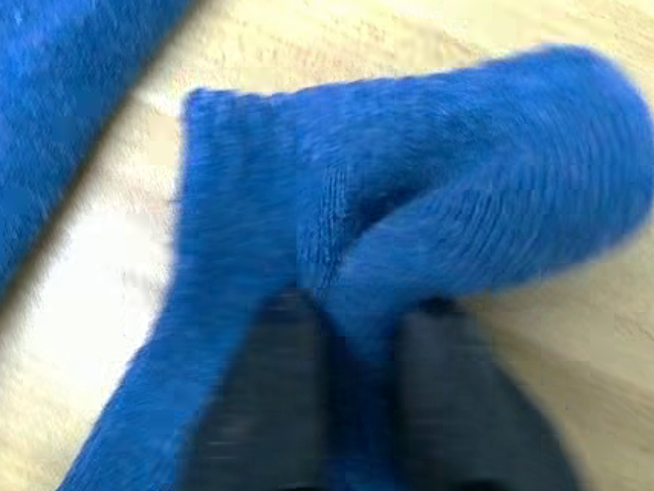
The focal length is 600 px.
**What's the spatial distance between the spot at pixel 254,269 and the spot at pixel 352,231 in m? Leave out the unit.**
0.017

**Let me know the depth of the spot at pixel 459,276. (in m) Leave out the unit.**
0.088

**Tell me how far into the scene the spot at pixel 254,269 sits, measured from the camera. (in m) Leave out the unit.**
0.097

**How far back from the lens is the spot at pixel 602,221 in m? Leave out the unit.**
0.093

